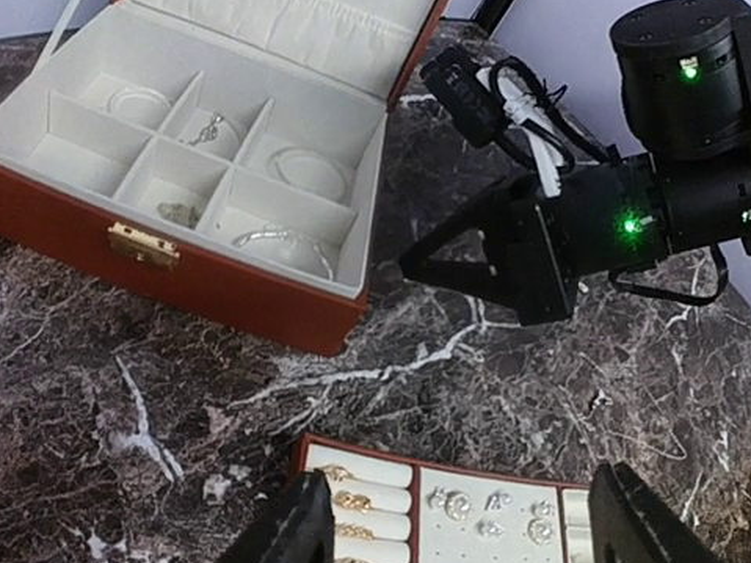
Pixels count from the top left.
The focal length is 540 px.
- depth of the box at column 190, row 156 (millimetres): 301
- lateral correction for the box at column 190, row 156: left
